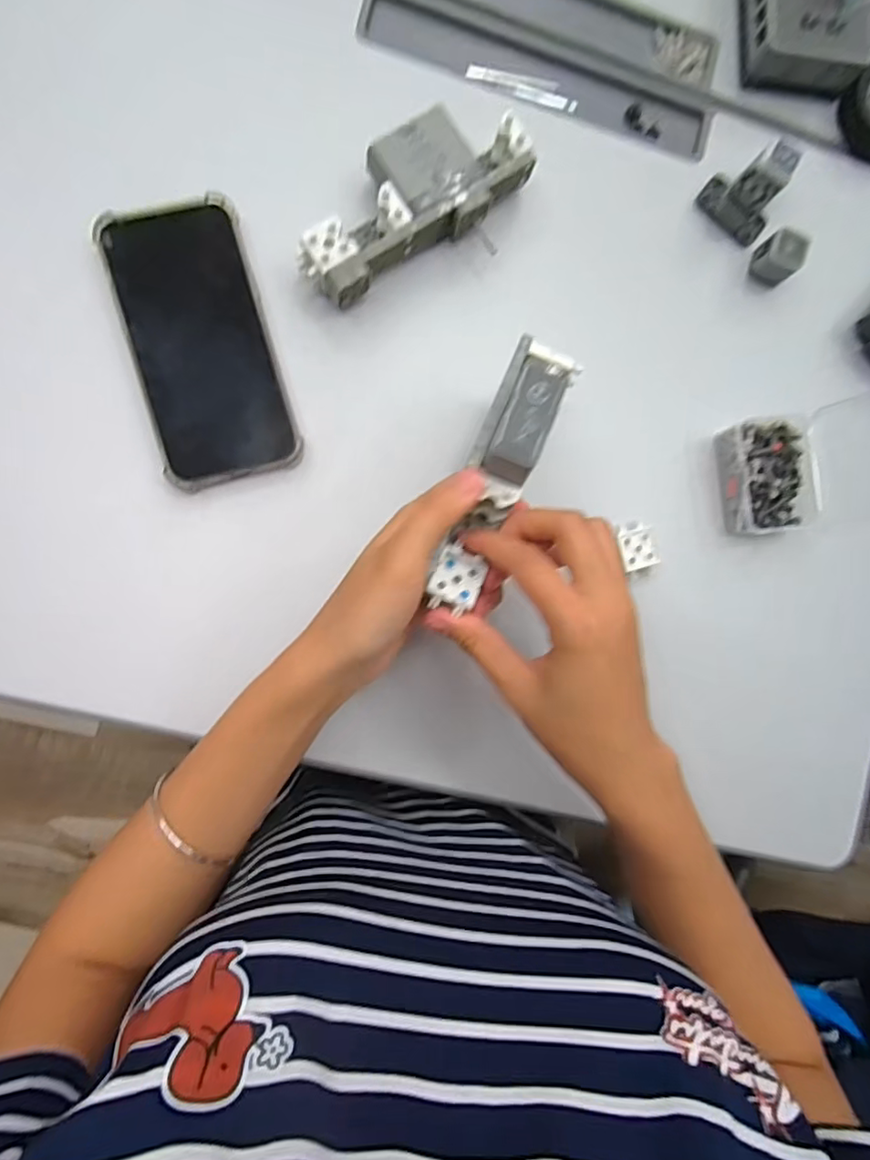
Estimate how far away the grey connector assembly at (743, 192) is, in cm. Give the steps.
Opposite edges: (786, 141), (718, 227)
Real size across the view: about 7.3 cm
Size in the image = sqrt((786 - 718)^2 + (227 - 141)^2) = 110 px
Focal length: about 590 px
Depth = focal length * real size / size in the image = 590 * 7.3 / 110 = 39.2 cm
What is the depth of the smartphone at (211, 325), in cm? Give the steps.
Opposite edges: (157, 208), (236, 480)
Real size across the view: about 17.2 cm
Size in the image = sqrt((236 - 157)^2 + (480 - 208)^2) = 283 px
Depth = focal length * real size / size in the image = 590 * 17.2 / 283 = 35.9 cm
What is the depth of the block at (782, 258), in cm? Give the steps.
Opposite edges: (802, 234), (755, 282)
Real size across the view: about 4.5 cm
Size in the image = sqrt((802 - 755)^2 + (282 - 234)^2) = 67 px
Depth = focal length * real size / size in the image = 590 * 4.5 / 67 = 39.6 cm
